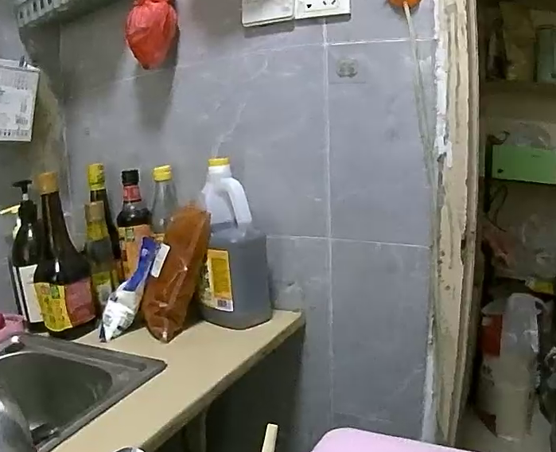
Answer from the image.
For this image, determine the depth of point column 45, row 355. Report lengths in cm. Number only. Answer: 69.0
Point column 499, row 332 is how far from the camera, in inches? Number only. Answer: 57.2
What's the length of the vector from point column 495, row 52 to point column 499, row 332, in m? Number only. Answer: 1.060
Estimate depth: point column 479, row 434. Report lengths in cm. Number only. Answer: 152.0
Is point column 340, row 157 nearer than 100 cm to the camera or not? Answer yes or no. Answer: Yes
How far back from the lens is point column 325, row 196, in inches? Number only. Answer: 28.6
